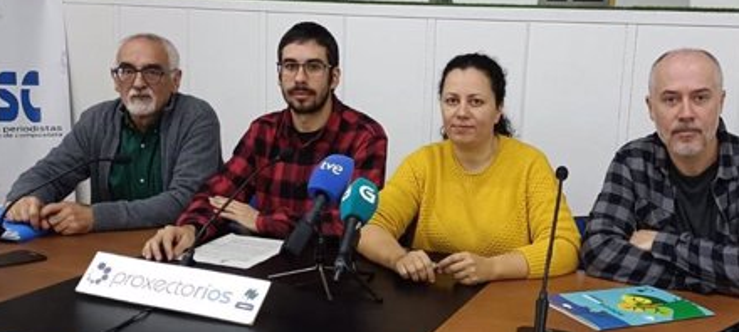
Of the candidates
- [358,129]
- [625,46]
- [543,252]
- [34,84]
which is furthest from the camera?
[34,84]

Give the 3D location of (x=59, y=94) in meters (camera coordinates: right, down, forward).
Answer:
(-1.41, -0.32, 3.83)

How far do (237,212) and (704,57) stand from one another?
127cm

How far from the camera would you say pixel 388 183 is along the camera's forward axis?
217cm

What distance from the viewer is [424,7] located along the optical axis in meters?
3.15

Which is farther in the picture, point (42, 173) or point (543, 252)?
point (42, 173)

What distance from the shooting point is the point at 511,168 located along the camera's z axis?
2088 millimetres

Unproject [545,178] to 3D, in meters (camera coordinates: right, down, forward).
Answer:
(0.45, 0.03, 2.07)

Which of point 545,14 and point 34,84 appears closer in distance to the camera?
point 545,14

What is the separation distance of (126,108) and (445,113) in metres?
1.09

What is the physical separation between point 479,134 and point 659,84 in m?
0.46

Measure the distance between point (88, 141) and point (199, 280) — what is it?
126 cm

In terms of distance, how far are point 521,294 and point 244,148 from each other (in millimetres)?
1070

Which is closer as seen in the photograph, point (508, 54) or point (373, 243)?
point (373, 243)

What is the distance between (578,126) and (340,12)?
3.44ft

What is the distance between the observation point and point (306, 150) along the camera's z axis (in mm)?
2395

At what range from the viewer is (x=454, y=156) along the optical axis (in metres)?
2.15

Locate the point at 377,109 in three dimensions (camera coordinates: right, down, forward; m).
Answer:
(0.03, -0.23, 3.31)

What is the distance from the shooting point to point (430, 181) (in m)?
2.14

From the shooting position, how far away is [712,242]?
5.97 feet

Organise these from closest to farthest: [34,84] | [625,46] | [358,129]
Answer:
[358,129] < [625,46] < [34,84]

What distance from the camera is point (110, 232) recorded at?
223 cm

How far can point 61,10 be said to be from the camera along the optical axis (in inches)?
150
